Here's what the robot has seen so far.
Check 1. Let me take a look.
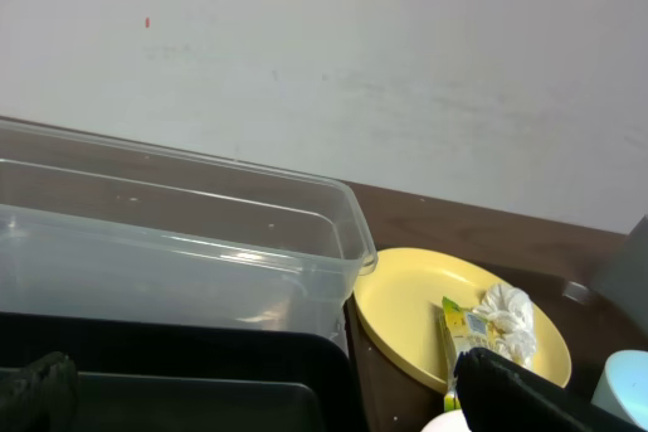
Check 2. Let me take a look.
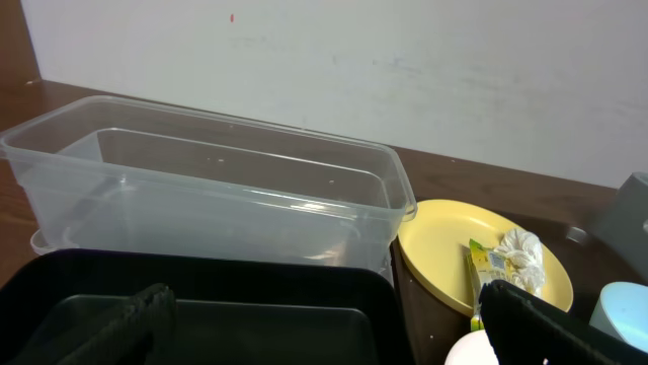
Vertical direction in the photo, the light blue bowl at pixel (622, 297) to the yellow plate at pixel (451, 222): up.
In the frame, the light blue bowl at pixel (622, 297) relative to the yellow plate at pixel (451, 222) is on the right.
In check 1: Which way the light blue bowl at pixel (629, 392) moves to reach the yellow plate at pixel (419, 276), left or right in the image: left.
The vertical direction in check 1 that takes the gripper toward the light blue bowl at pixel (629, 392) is down.
